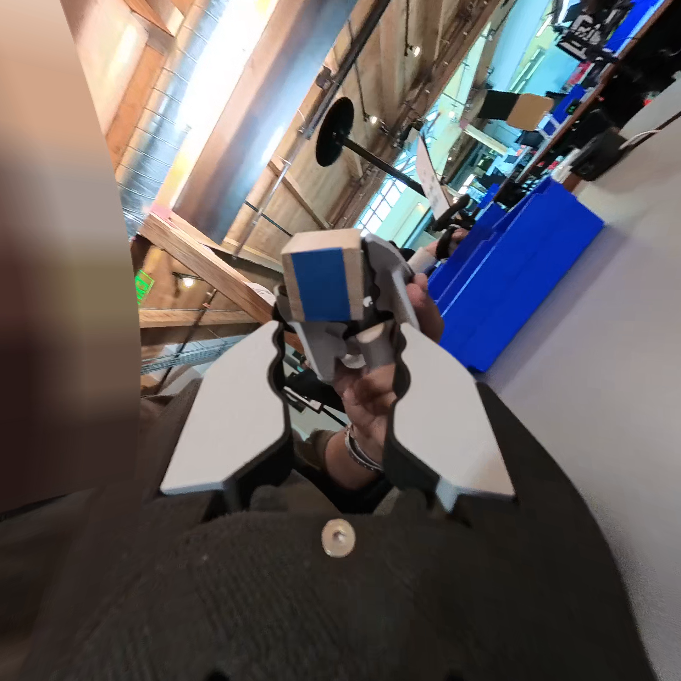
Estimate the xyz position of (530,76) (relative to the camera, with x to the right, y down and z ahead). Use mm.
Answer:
(3179, -4422, 4791)

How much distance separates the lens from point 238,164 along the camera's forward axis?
2.351 metres

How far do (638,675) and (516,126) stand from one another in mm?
3127

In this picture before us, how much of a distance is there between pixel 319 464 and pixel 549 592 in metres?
0.439

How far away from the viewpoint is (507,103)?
2133mm

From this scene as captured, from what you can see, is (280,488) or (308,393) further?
(308,393)

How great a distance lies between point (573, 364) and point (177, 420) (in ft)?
1.049

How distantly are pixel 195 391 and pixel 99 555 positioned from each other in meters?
0.043

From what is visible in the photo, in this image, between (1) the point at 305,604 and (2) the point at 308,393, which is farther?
(2) the point at 308,393

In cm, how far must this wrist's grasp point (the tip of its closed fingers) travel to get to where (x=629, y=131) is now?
82.5

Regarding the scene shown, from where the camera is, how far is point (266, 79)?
221.4cm

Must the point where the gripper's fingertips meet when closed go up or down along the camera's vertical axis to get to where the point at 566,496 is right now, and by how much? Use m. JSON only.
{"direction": "down", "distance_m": 0.041}

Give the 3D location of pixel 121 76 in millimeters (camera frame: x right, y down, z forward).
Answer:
(-1476, -1781, 1929)

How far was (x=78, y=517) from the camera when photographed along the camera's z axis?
0.189 metres

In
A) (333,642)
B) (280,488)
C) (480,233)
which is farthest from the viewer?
(480,233)

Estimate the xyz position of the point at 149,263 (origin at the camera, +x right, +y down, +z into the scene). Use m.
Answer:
(-2.060, -0.830, 3.087)

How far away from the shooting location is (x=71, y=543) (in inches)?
6.92

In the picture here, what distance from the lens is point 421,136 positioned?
3.698ft

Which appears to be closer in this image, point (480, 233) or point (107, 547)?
point (107, 547)

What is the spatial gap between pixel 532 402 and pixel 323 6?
3.086 m

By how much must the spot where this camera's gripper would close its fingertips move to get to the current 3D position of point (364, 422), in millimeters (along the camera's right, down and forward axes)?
(21, 80, 108)

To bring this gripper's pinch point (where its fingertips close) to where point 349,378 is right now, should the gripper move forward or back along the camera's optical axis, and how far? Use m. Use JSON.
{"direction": "forward", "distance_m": 0.097}

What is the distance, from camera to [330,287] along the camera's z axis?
5.71 inches

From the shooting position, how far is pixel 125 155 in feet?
5.774

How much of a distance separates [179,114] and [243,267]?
288.6 cm

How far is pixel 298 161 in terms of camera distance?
428.7 cm

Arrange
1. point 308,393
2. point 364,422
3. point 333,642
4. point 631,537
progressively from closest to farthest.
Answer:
point 333,642 < point 631,537 < point 364,422 < point 308,393
